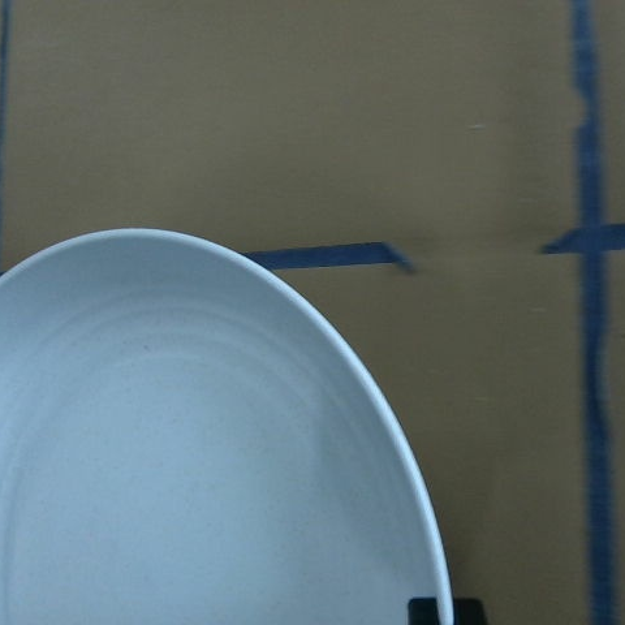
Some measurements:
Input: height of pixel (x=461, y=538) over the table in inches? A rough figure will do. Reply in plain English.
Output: Its height is 0 in.
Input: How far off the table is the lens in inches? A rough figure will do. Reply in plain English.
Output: The camera is at 10 in.
